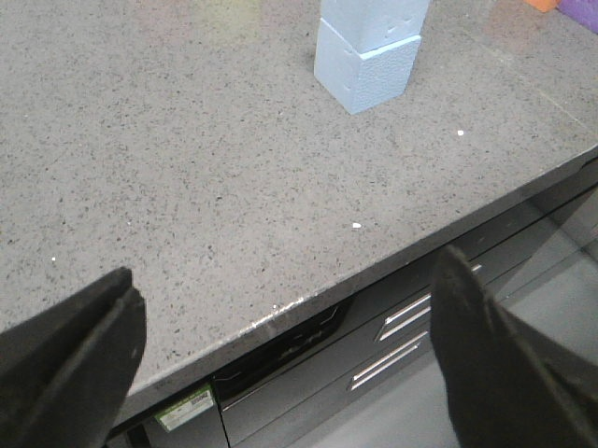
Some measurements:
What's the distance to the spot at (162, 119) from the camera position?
Depth: 37.9 cm.
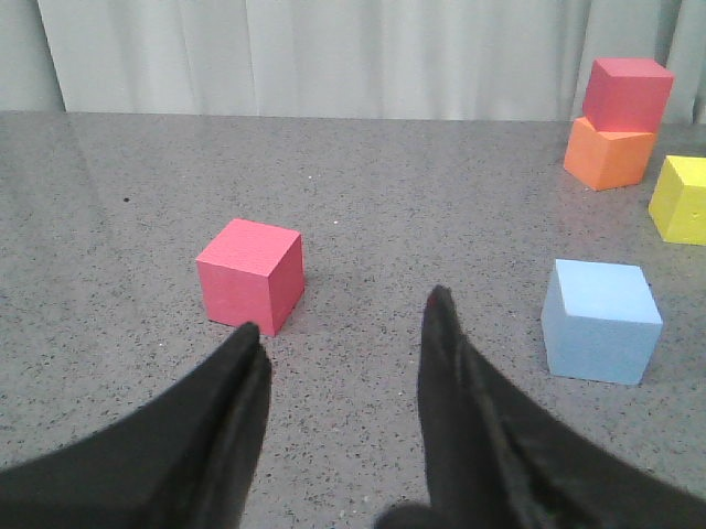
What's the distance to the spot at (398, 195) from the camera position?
Depth: 59.6 cm.
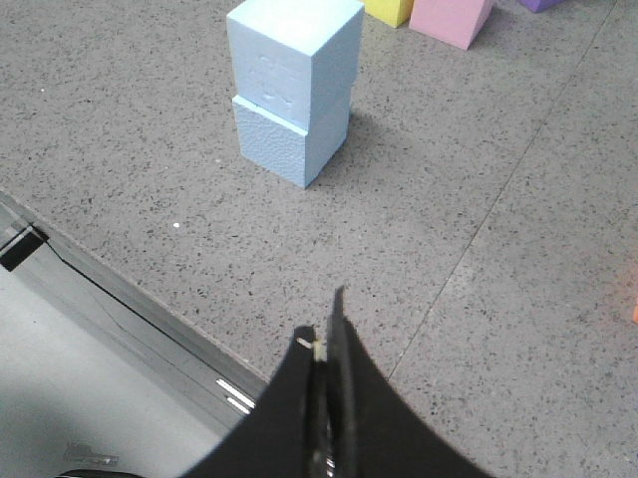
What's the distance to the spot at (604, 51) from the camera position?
Depth: 46.5 cm.
